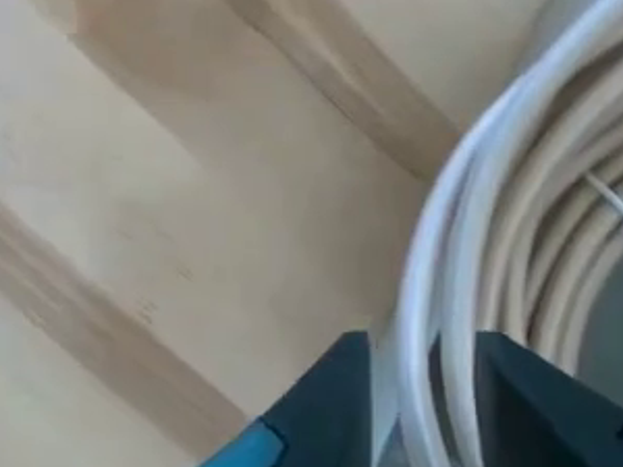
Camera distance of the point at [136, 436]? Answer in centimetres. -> Close to 19.9 centimetres.
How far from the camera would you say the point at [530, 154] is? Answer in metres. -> The point at [530, 154] sits about 0.134 metres away.
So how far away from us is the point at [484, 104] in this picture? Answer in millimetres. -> Roughly 193 millimetres.
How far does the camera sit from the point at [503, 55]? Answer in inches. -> I'd estimate 7.6 inches.
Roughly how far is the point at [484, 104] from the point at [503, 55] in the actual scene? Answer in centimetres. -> approx 1.5 centimetres
